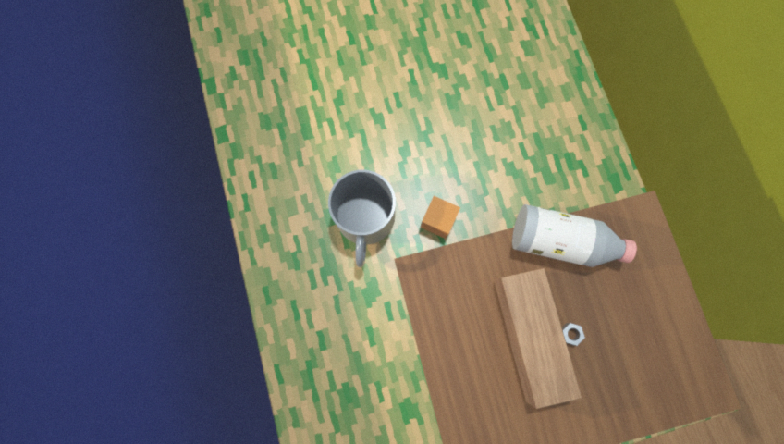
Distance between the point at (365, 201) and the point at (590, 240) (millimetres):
303 mm
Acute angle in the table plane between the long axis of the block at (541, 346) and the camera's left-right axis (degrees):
78°
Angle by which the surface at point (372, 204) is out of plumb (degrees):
90°
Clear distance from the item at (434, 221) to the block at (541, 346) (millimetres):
87 mm
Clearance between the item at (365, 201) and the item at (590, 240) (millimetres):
167 mm
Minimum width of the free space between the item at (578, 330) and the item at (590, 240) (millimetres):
79 mm
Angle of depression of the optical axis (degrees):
78°
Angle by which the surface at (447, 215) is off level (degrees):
0°
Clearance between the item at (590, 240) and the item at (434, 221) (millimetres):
83 mm
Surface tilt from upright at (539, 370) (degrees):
90°
